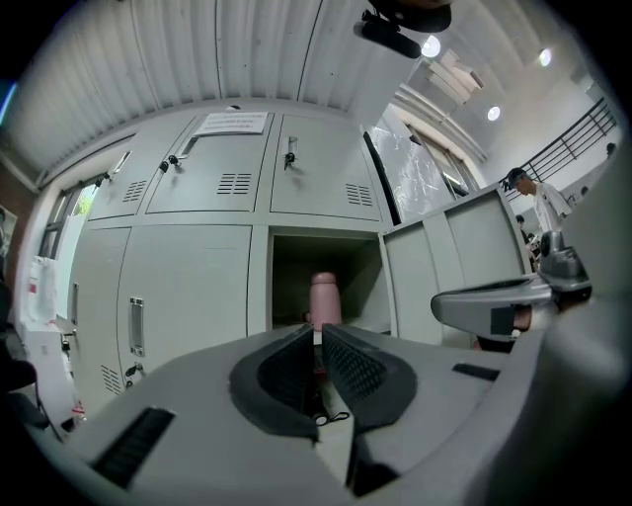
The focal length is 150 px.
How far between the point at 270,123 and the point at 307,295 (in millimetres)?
645

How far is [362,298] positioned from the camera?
1.547ft

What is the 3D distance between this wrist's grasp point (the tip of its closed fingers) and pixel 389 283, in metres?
0.23

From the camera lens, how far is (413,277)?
10.31 inches

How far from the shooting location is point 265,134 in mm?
347

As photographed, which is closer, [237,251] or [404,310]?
[237,251]

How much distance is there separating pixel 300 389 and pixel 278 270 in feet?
1.83

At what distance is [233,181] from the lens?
0.921 feet

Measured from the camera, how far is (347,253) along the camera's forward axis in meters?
0.54

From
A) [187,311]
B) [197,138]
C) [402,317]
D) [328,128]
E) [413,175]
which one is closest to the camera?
[187,311]

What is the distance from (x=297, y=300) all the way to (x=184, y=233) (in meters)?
0.48

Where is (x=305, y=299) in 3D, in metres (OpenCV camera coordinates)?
(-0.046, 0.205, 0.606)

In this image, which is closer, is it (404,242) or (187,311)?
(187,311)

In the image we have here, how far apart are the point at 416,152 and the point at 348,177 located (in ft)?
1.87

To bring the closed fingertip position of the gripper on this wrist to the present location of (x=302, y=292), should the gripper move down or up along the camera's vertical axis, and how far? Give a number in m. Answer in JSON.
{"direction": "down", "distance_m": 0.119}

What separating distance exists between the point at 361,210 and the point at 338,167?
0.14 meters

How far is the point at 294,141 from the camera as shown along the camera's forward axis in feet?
1.18

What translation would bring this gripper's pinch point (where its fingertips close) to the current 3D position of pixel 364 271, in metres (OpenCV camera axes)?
(0.149, 0.012, 0.359)

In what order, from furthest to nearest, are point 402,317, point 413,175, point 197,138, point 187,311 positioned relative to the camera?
point 413,175
point 197,138
point 402,317
point 187,311

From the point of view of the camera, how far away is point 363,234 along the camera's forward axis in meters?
0.33

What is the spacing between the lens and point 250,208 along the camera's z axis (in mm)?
271

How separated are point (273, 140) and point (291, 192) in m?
0.19

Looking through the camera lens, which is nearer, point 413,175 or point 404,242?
point 404,242

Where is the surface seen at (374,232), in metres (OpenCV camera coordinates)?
(0.132, -0.042, 0.324)

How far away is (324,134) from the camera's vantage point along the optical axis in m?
0.40

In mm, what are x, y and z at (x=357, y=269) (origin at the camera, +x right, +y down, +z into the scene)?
(146, 64, 510)

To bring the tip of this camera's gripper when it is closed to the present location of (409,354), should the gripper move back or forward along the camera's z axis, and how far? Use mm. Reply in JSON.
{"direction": "back", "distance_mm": 56}
